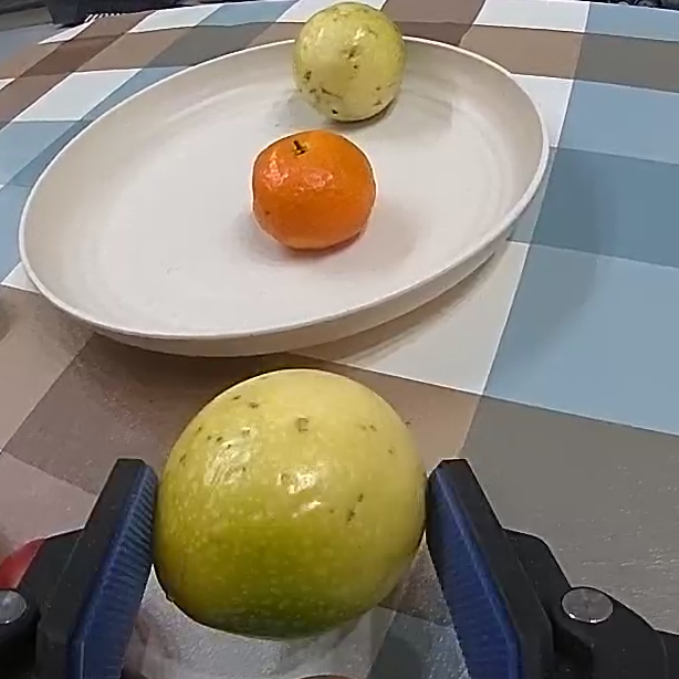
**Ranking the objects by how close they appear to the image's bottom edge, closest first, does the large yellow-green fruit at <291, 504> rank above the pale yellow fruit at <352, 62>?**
yes

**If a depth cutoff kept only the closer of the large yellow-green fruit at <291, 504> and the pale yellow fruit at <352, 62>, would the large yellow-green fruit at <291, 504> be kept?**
yes

